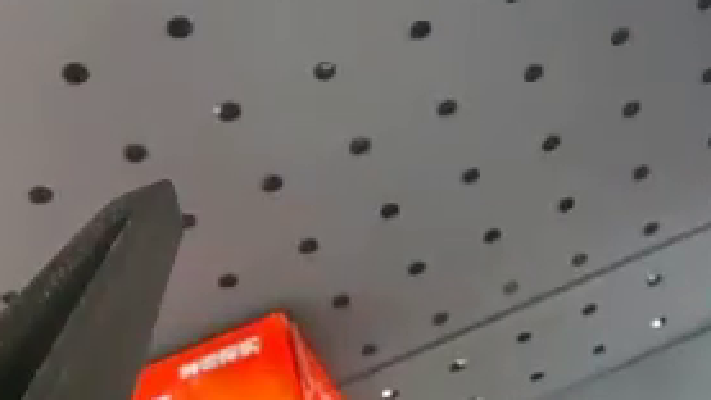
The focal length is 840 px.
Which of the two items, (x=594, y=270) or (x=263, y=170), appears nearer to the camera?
(x=263, y=170)

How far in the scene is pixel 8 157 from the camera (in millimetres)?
207

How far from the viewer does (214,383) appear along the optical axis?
0.238m

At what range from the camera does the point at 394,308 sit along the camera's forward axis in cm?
26.7

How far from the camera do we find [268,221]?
23.6 centimetres

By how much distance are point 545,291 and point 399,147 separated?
0.273ft

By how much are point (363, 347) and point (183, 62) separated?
0.117m

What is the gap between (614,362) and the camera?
309mm

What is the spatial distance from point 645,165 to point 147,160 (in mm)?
145

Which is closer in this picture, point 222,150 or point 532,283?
point 222,150

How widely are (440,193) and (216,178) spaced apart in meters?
0.063

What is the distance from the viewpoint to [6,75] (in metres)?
0.195

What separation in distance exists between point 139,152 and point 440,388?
0.458ft

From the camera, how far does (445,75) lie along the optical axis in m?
0.220

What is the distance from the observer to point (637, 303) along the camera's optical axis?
0.292m

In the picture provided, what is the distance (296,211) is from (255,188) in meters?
0.014

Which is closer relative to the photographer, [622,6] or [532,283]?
[622,6]

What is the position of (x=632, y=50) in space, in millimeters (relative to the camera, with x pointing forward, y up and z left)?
(227, 41, -76)

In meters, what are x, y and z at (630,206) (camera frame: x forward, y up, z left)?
(0.263, -0.002, -0.089)

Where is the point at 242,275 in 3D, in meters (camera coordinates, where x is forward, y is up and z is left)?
(0.245, -0.022, 0.031)

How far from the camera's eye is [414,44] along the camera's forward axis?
0.213 meters
